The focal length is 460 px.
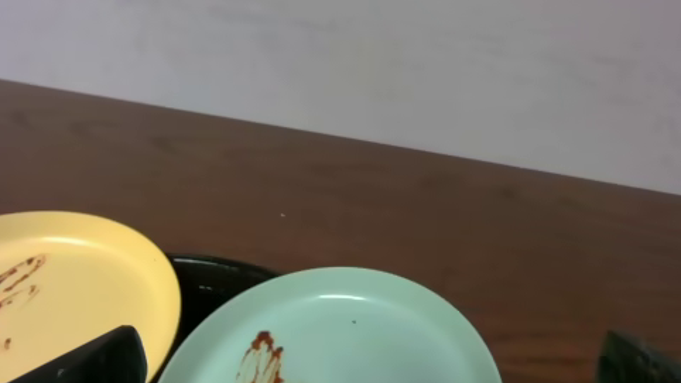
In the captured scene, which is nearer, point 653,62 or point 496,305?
point 496,305

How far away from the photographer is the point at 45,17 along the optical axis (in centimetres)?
63.1

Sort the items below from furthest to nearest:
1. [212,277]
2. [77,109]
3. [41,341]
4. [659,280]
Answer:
[77,109] > [659,280] > [212,277] > [41,341]

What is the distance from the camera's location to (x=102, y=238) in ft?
1.08

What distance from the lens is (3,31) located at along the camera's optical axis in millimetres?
656

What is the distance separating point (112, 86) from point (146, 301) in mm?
462

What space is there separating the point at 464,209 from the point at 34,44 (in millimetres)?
620

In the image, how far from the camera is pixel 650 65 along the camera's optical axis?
498mm

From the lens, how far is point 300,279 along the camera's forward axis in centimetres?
29.6

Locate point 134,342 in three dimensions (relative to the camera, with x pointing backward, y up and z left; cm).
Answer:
(-9.6, -3.1, 4.2)

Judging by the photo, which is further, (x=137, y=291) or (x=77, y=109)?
(x=77, y=109)

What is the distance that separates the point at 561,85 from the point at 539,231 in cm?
18.3

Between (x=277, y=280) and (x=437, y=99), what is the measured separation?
0.36 metres

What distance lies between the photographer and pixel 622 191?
1.853 feet

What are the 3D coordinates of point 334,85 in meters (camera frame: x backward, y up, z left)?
(-0.584, 0.133, 0.007)

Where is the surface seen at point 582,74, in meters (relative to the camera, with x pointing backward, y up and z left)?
(-0.515, 0.135, -0.281)

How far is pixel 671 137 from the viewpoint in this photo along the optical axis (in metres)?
0.53

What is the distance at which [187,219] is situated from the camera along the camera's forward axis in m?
0.43

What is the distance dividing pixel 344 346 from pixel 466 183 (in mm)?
328

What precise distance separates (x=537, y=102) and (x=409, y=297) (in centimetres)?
36.6

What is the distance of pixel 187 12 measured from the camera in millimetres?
583

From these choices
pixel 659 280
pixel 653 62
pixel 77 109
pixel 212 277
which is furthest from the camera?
pixel 77 109
